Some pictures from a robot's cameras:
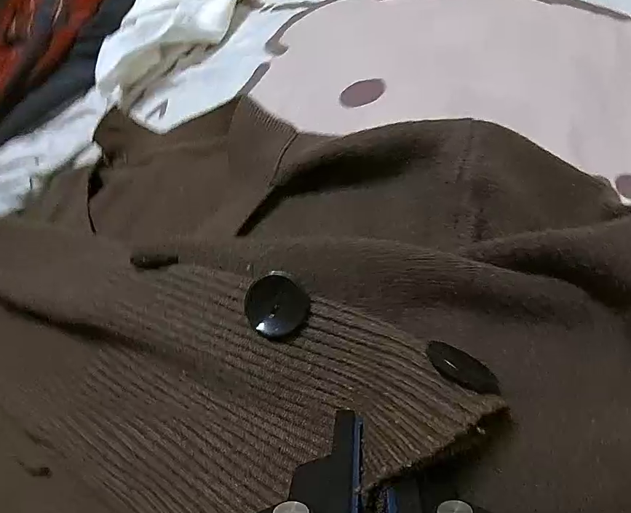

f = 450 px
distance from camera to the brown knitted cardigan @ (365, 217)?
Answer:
Approximately 15.4 centimeters
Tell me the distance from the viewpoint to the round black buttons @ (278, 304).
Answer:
Approximately 12.7 centimeters
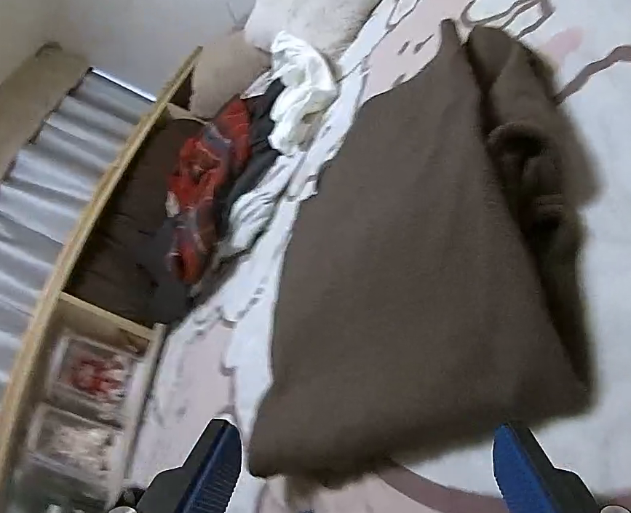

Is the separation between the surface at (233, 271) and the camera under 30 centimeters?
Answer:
Nope
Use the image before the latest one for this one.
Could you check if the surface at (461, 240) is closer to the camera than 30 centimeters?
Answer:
Yep
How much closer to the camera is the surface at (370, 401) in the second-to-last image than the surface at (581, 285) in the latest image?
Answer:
3.7 centimeters
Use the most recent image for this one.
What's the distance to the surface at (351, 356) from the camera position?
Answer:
Approximately 23.1 centimeters
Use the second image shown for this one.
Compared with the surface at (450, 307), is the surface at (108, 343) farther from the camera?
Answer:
Yep
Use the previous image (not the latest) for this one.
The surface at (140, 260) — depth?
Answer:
Approximately 16.6 centimeters
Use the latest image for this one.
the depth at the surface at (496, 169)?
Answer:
Approximately 18.5 centimeters
